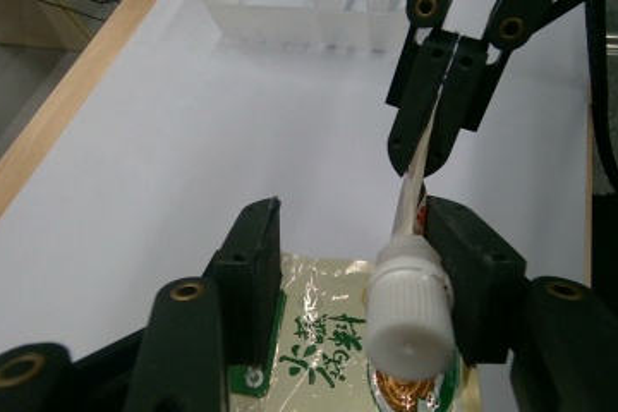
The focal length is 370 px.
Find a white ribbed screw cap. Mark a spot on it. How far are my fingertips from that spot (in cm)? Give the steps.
Where the fingertips would meet: at (346, 230), depth ≈ 11.4 cm
White ribbed screw cap: at (409, 340), depth ≈ 8.5 cm
Ahead = object depth - fingertip depth = 8.5 - 11.4 = -2.9 cm
Right of the fingertips ≈ 1.2 cm
Down from the fingertips ≈ 2.3 cm
Total distance = √(ahead² + right² + down²) = √((-2.9)² + 1.2² + 2.3²) = 3.9 cm
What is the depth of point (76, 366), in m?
0.062
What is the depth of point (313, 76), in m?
0.370
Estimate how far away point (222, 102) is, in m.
0.377
